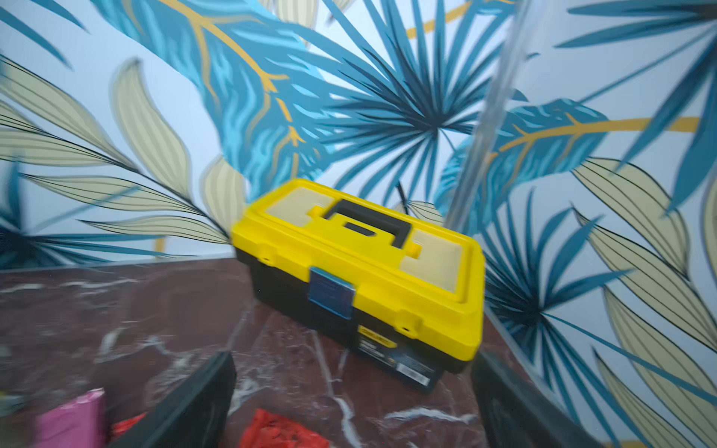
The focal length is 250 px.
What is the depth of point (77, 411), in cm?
29.3
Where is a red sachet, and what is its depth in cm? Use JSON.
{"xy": [278, 431], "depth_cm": 30.0}
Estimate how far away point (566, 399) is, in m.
0.42
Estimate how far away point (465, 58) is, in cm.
48.2
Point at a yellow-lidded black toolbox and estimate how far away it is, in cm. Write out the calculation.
Position in the image: (360, 272)
Edges: (250, 205), (482, 333)
Apparent span = sqrt((482 - 250)^2 + (333 - 205)^2) = 265 px
Actual span: about 34.4 cm
Distance = focal length * actual span / apparent span = 250 * 34.4 / 265 = 32.5 cm
